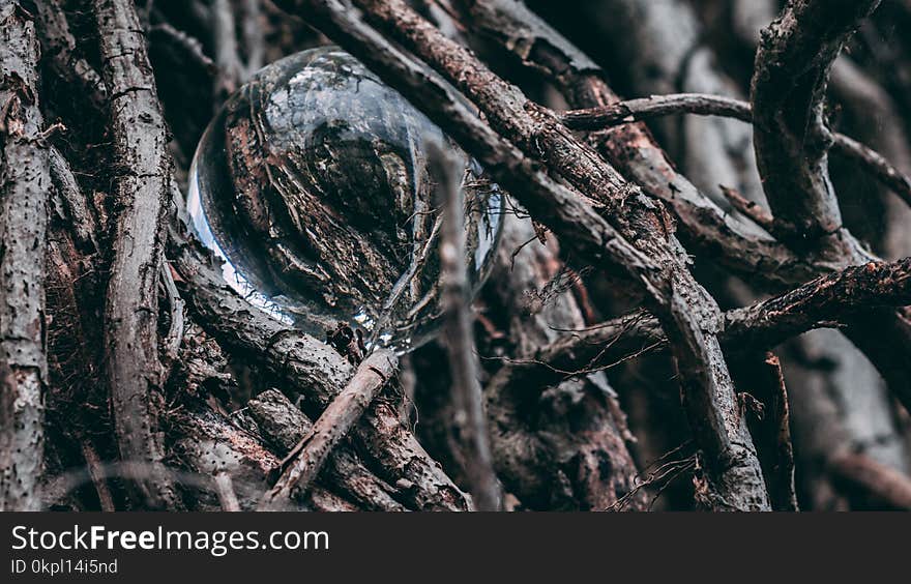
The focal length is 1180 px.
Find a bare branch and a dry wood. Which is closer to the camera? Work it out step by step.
Bare branch: at (464, 340), depth ≈ 22.9 cm
Dry wood: at (332, 426), depth ≈ 30.4 cm
Comparison: 22.9 < 30.4
Closer to the camera: bare branch
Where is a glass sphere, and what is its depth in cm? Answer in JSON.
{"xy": [333, 202], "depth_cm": 31.7}
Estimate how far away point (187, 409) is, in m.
0.313
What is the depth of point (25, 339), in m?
0.274
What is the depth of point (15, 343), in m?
0.273
